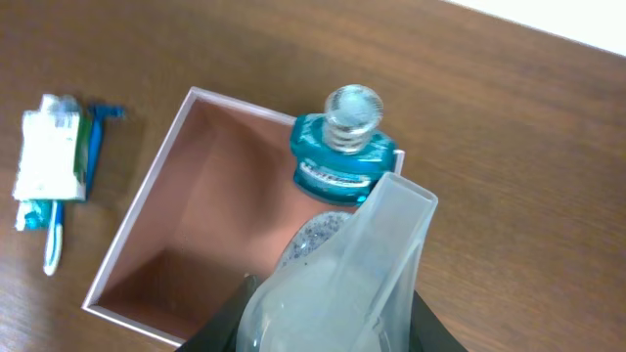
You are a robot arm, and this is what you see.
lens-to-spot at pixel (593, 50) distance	41.8 cm
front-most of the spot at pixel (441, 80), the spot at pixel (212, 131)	the spot at pixel (212, 131)
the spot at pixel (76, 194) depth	31.0 cm
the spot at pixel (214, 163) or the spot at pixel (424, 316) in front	the spot at pixel (424, 316)
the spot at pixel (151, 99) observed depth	38.2 cm
